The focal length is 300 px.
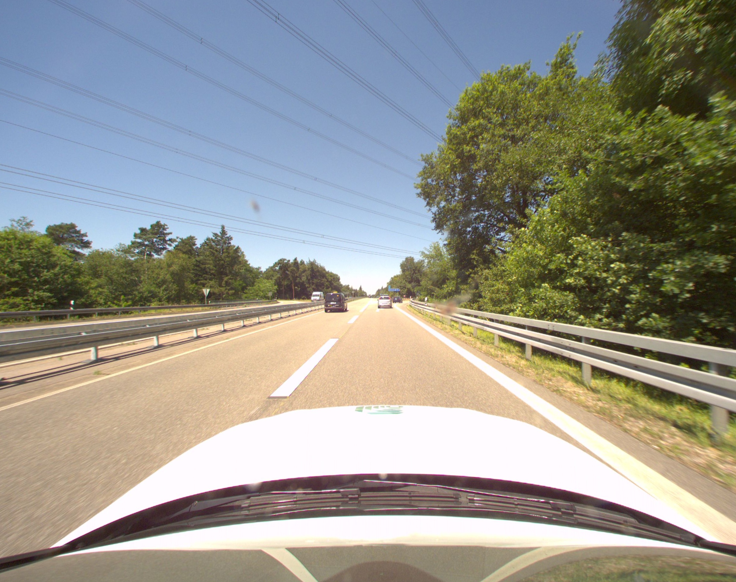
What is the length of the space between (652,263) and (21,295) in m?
52.9

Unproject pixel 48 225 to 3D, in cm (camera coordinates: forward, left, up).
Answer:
(5220, 5454, 1093)

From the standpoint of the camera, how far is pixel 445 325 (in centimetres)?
1386

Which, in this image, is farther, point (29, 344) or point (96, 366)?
point (96, 366)

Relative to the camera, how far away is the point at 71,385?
5472 millimetres

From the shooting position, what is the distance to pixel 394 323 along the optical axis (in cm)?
1550

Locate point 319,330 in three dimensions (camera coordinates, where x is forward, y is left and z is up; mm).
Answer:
(13412, 2142, -1746)

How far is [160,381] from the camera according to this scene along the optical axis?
5608mm

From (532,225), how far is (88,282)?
5411 cm

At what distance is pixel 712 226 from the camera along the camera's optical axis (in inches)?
188

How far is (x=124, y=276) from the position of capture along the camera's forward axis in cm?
4838

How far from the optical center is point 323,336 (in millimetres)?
11186

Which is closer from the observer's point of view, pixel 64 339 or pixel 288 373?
pixel 288 373

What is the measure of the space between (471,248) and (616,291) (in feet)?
52.4

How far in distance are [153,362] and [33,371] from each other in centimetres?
211

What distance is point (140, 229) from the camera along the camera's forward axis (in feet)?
224

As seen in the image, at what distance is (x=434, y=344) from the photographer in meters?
8.96

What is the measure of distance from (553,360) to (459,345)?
8.67ft

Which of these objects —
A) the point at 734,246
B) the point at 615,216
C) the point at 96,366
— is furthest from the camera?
the point at 615,216

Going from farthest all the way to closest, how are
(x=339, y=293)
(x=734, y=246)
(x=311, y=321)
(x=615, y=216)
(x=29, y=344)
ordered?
(x=339, y=293) → (x=311, y=321) → (x=615, y=216) → (x=29, y=344) → (x=734, y=246)

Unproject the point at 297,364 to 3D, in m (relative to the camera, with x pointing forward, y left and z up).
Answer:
(6.64, 1.55, -1.63)

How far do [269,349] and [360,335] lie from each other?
363 cm

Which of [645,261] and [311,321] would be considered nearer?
[645,261]
